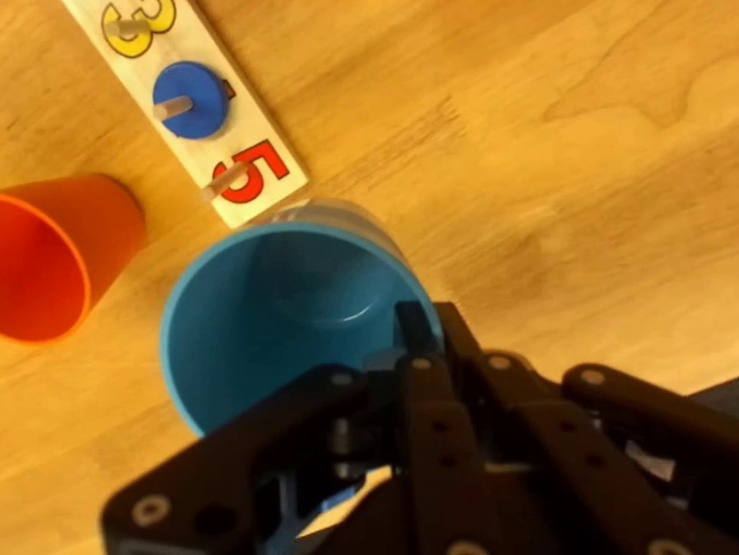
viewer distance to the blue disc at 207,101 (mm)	275
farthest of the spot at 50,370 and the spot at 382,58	spot at 50,370
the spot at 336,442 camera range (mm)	119
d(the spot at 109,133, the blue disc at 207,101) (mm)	73
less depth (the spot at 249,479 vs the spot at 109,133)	spot at 249,479
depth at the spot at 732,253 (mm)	307
